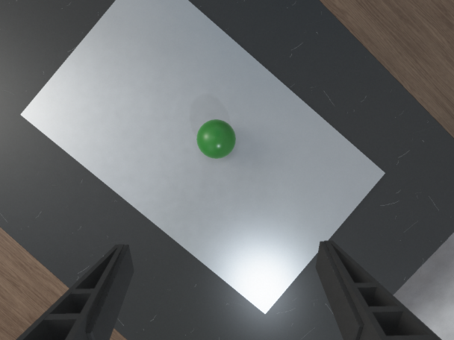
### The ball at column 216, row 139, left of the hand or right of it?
From what I can see, left.

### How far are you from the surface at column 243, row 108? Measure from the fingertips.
Estimated at 35.4cm.

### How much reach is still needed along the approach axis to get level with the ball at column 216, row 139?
Estimated 27.9cm.

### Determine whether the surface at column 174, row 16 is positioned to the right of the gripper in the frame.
No

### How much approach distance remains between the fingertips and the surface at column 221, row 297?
Around 22.9cm forward.

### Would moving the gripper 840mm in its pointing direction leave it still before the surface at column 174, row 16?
No

